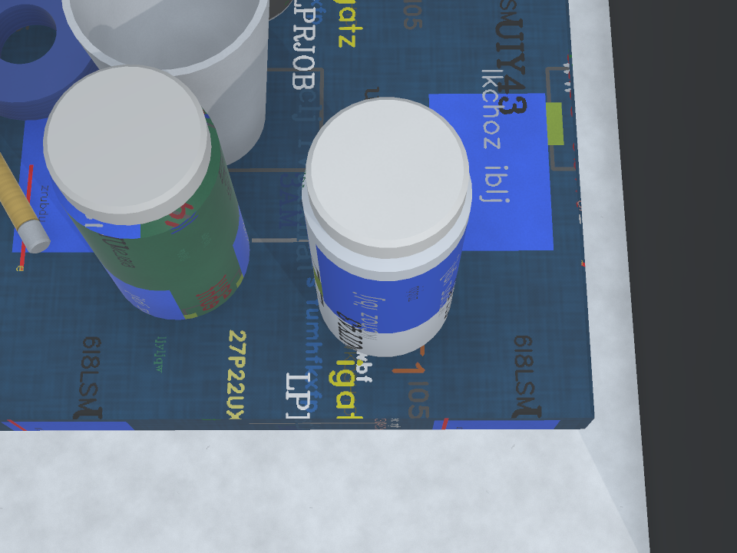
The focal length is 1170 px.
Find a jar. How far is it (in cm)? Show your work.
Location: (148, 189)
Edge pixels: (84, 237), (220, 144)
Apparent size = √((220 − 84)² + (237 − 144)²) = 165 px
Actual size ≈ 6.2 cm
Depth = focal length × actual size ÷ apparent size = 1170 × 6.2 ÷ 165 = 44.0 cm
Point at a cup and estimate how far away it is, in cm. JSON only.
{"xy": [186, 44], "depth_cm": 54.9}
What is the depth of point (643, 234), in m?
1.408
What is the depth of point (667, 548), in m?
1.299
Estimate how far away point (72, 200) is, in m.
0.410
